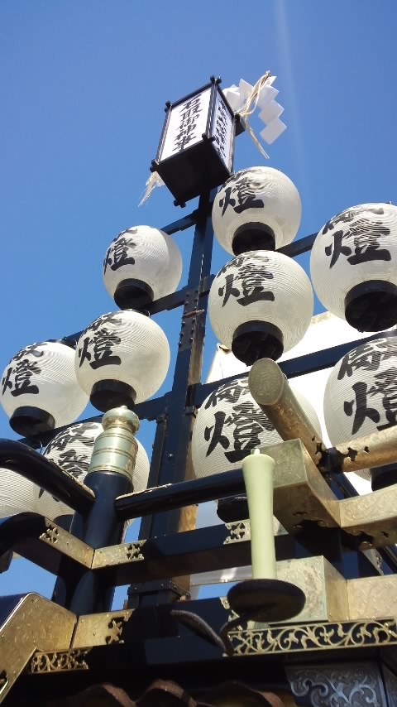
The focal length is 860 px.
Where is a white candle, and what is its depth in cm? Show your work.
Location: (260, 513)
Opposite edges: (256, 449), (265, 578)
Span in pixels = sqrt((265 - 256)**2 + (578 - 449)**2) = 129 px
True span ~ 19.8 cm
Depth = focal length * true span / span in pixels = 860 * 19.8 / 129 = 132.0 cm
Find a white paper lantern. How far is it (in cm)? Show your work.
Location: (233, 427)
Opposite edges: (192, 450), (299, 392)
Span in pixels = sqrt((299 - 192)**2 + (450 - 392)**2) = 122 px
True span ~ 30.9 cm
Depth = focal length * true span / span in pixels = 860 * 30.9 / 122 = 217.8 cm
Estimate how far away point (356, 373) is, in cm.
214.7
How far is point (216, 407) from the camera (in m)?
2.23
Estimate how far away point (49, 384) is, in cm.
292.4
